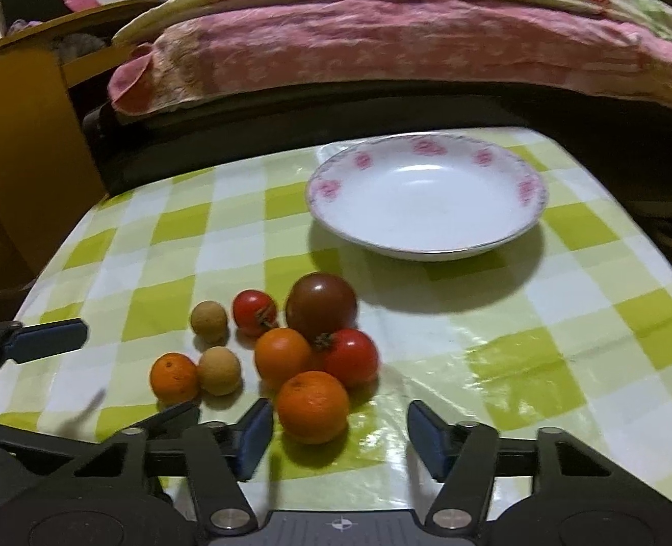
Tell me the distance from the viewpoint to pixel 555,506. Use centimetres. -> The depth is 4.6 cm.
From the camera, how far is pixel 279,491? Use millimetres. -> Approximately 150 mm.
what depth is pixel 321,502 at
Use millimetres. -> Pixel 321,502 sits about 145 mm away.
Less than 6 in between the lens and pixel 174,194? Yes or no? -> no
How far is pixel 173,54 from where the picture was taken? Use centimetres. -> 36.1 cm or so.
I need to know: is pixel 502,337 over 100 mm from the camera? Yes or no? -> yes
